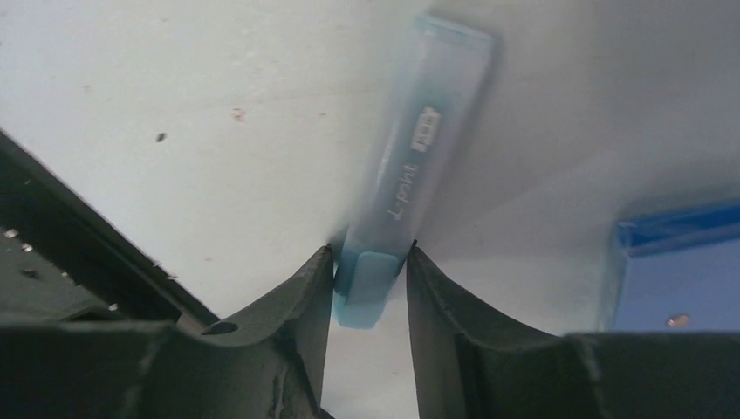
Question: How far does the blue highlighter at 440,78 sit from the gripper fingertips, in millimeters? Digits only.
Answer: 72

